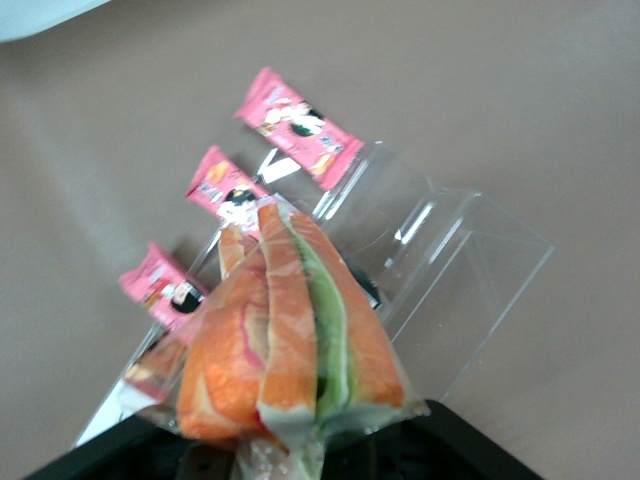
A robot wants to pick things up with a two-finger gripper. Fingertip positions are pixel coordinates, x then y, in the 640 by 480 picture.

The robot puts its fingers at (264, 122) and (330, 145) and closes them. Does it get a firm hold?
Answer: No

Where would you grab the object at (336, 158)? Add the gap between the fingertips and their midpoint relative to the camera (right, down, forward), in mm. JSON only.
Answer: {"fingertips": [[276, 161], [319, 106]], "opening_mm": 71, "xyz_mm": [-28, -109, 394]}

